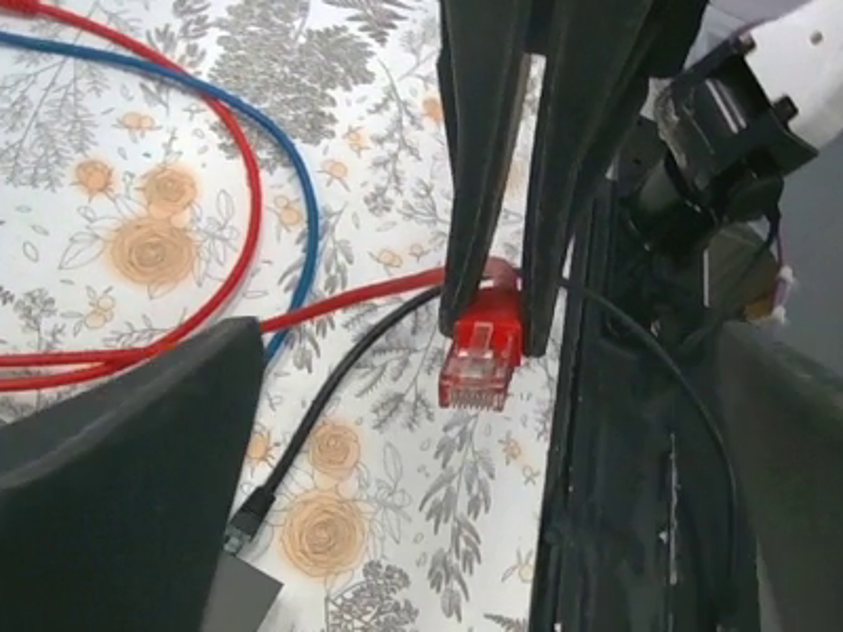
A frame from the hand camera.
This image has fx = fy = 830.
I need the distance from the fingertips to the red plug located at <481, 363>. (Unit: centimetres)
0.5
